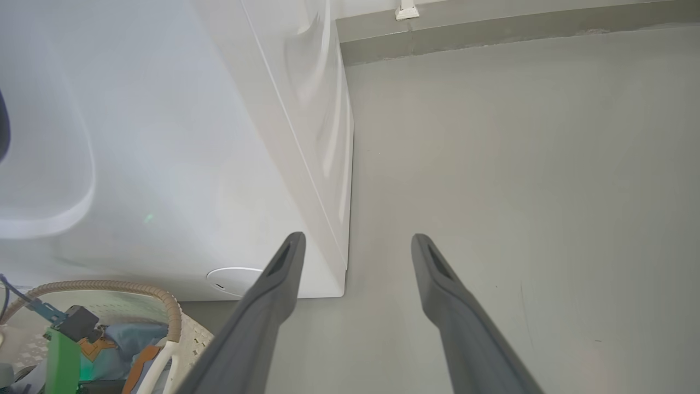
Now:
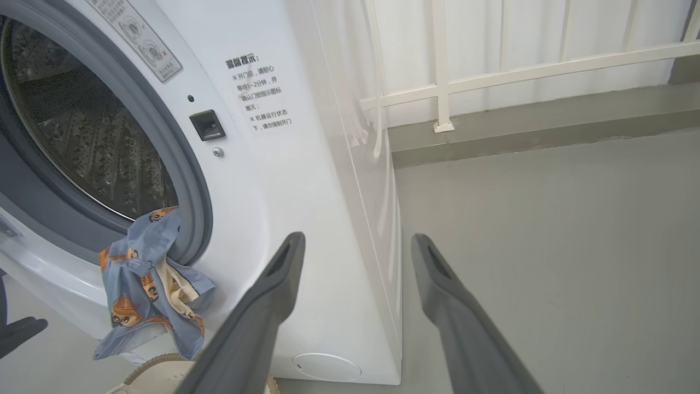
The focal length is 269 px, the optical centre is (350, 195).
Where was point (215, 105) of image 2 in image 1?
out of view
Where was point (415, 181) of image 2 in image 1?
[371, 81]
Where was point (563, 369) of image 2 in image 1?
[520, 268]
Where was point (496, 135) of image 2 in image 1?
[466, 22]
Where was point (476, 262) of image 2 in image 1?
[433, 164]
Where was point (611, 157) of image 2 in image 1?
[587, 52]
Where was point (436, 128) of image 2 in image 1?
[398, 13]
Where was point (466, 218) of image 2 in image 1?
[426, 118]
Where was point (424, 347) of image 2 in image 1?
[371, 255]
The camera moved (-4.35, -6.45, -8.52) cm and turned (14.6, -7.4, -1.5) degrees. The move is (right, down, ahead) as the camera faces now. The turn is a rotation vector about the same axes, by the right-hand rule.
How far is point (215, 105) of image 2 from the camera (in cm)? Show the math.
Same point in image 1: out of view, so can't triangulate
Estimated depth ≈ 17.6 cm
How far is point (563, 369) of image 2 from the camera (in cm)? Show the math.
Same point in image 1: (520, 268)
Lens distortion: too large to triangulate
Estimated depth ≈ 35.2 cm
